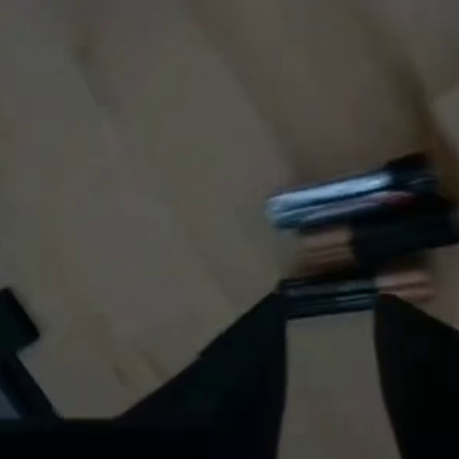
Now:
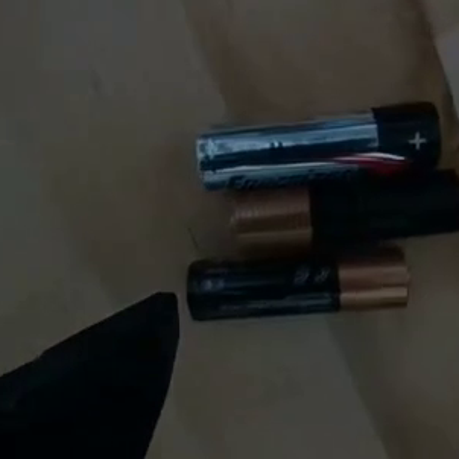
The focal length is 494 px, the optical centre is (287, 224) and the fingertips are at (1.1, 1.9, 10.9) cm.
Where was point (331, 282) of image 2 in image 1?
[373, 286]
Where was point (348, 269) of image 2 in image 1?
[382, 277]
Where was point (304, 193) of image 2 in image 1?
[346, 225]
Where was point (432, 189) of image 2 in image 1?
[432, 212]
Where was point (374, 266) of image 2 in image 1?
[400, 273]
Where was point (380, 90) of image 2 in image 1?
[392, 146]
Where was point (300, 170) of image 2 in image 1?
[342, 209]
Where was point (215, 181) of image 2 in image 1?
[284, 224]
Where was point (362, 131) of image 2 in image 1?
[378, 178]
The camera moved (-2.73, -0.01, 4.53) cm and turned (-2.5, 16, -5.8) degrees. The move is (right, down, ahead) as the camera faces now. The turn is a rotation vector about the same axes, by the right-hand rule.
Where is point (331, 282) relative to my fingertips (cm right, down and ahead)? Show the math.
In image 1: (373, 286)
Lens distortion: small
Corrected for the turn = (373, 286) rotated by (2.5, -16, 5.8) degrees = (229, 265)
Disparity in x = 229 − 331 = -102 px
Pixels from centre = 229 − 287 = -58 px
Depth = (focal length × move right − pixels from centre × move ahead) ÷ disparity = (494 × (-2.73) − (-58) × 4.53) ÷ (-102) = (-1348.62 − (-262.74)) ÷ (-102) = -1085.88 ÷ (-102) = 10.6 cm
Right of the camera = (x − centre x) × depth ÷ focal length = (331 − 287) × 10.6 ÷ 494 = 0.9 cm
Down from the camera = (y − centre y) × depth ÷ focal length = (282 − 224) × 10.6 ÷ 494 = 1.2 cm
From the fingertips = (right, down, depth) − fingertips = (0.9, 1.2, 10.6) − (1.1, 1.9, 10.9) = (-0.2, -0.7, -0.3) cm
Between the fingers? yes
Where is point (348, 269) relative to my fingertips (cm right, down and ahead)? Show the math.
In image 1: (382, 277)
Lens distortion: small
Corrected for the turn = (382, 277) rotated by (2.5, -16, 5.8) degrees = (238, 257)
Disparity in x = 238 − 348 = -110 px
Pixels from centre = 238 − 287 = -49 px
Depth = (focal length × move right − pixels from centre × move ahead) ÷ disparity = (494 × (-2.73) − (-49) × 4.53) ÷ (-110) = (-1348.62 − (-221.97)) ÷ (-110) = -1126.65 ÷ (-110) = 10.2 cm
Right of the camera = (x − centre x) × depth ÷ focal length = (348 − 287) × 10.2 ÷ 494 = 1.3 cm
Down from the camera = (y − centre y) × depth ÷ focal length = (269 − 224) × 10.2 ÷ 494 = 0.9 cm
From the fingertips = (right, down, depth) − fingertips = (1.3, 0.9, 10.2) − (1.1, 1.9, 10.9) = (0.2, -1.0, -0.7) cm
Between the fingers? maybe
